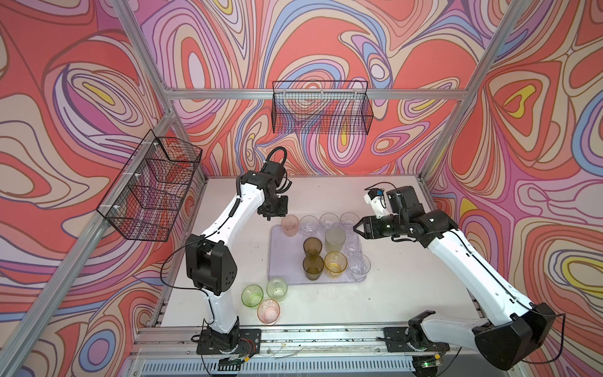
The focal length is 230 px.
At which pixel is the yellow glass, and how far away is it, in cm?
(335, 263), 90.6 cm
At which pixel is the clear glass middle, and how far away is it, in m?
(309, 224), 0.993 m
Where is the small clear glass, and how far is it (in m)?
(353, 247), 0.931 m
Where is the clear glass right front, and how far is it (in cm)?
(359, 265), 91.5 cm
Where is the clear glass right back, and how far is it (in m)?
(347, 220), 0.986 m
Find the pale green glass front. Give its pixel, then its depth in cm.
(335, 237), 87.5 cm
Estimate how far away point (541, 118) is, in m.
0.645
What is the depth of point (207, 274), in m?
0.498
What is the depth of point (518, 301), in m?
0.406
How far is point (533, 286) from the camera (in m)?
0.670
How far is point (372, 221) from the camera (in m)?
0.658
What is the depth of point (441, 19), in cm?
75.2
